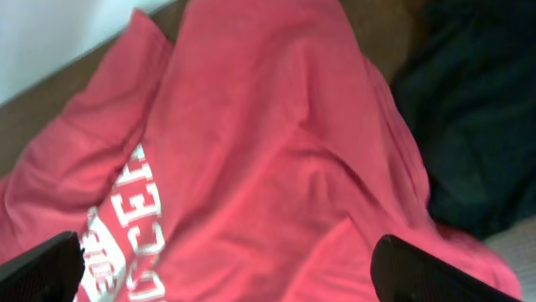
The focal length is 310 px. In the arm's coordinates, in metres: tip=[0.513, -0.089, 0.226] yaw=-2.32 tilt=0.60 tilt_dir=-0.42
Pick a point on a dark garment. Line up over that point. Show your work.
Dark garment: pixel (464, 83)
Going straight down, the gripper lands at: (276, 198)
Gap right in the image ≈ 0.174 m
Gap up in the image ≈ 0.107 m
Image right, in the arm's axes = (cos(yaw), sin(yaw)) = (cos(-2.32), sin(-2.32)) = (-0.681, -0.732)
Image up, in the arm's axes = (-sin(yaw), cos(yaw)) = (0.732, -0.681)
Move = gap right × image right + gap up × image up = 0.174 × (-0.681, -0.732) + 0.107 × (0.732, -0.681) = (-0.040, -0.200) m
New position = tip + move = (0.513, -0.089) + (-0.040, -0.200) = (0.473, -0.289) m
Distance to move = √((-0.040)² + (-0.200)²) = 0.204 m
Lined up already (within 0.02 m)? 0.204 ≥ 0.02, so no
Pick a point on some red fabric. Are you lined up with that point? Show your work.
Red fabric: pixel (273, 177)
Going straight down, the gripper lands at: (276, 198)
Gap right in the image ≈ -0.003 m
Gap up in the image ≈ 0.021 m
Image right, in the arm's axes = (cos(yaw), sin(yaw)) = (cos(-2.32), sin(-2.32)) = (-0.681, -0.732)
Image up, in the arm's axes = (-sin(yaw), cos(yaw)) = (0.732, -0.681)
Move = gap right × image right + gap up × image up = -0.003 × (-0.681, -0.732) + 0.021 × (0.732, -0.681) = (0.017, -0.012) m
New position = tip + move = (0.513, -0.089) + (0.017, -0.012) = (0.530, -0.101) m
Distance to move = √(0.017² + (-0.012)²) = 0.021 m
Lined up (within 0.02 m)? 0.021 ≥ 0.02, so no
